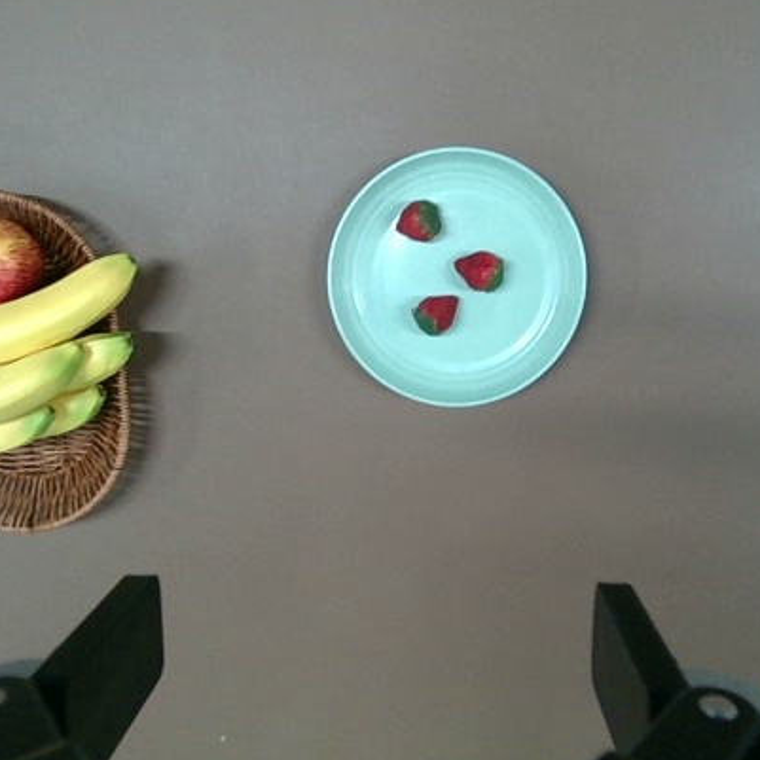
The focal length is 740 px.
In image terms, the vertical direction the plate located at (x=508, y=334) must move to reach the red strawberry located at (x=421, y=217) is up.
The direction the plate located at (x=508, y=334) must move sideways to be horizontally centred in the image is left.
